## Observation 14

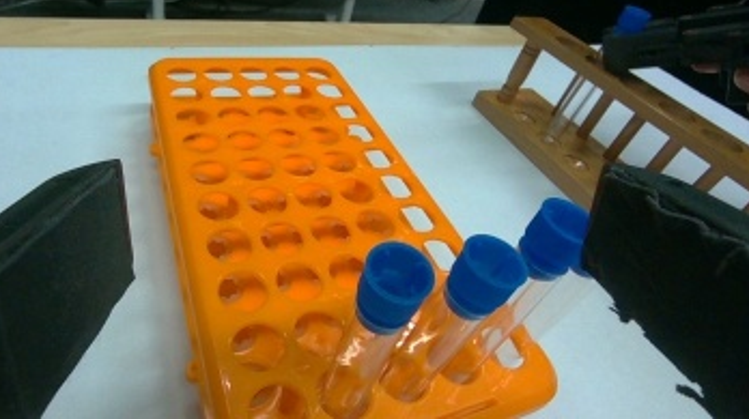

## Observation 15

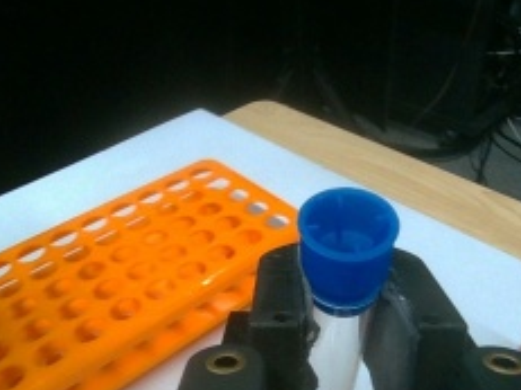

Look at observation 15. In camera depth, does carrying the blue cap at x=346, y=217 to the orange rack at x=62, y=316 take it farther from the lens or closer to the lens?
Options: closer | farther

farther

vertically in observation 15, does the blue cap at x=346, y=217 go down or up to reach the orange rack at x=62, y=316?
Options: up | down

down

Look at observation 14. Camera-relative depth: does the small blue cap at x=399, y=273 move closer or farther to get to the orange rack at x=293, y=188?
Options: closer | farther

farther

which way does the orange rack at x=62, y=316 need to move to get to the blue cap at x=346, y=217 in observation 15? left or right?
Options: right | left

right

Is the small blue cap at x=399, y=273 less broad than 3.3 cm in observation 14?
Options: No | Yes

Yes

